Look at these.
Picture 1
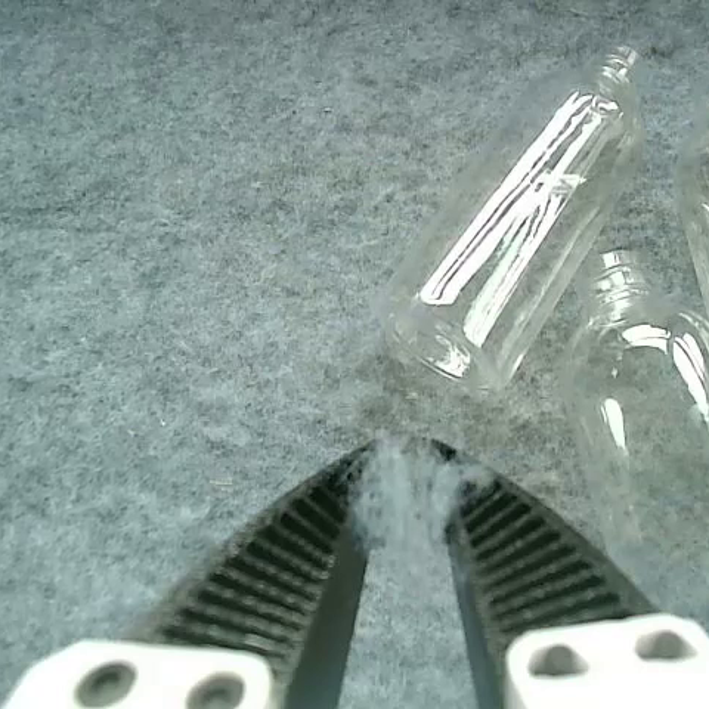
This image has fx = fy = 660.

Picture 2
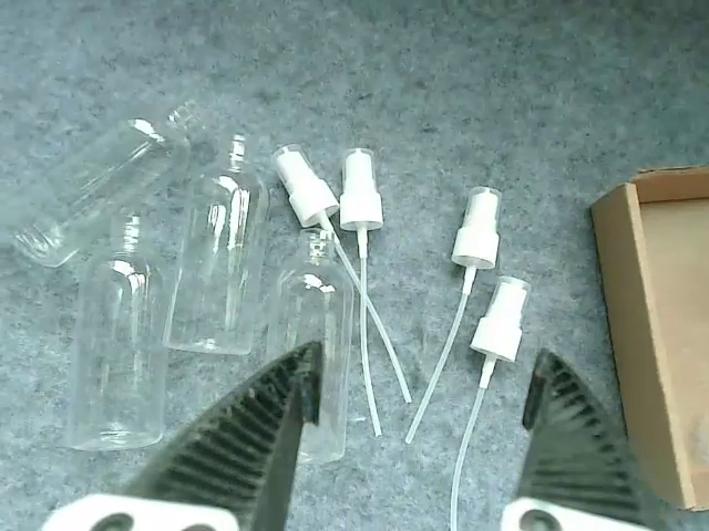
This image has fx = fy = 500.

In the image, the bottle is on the left.
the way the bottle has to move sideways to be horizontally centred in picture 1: left.
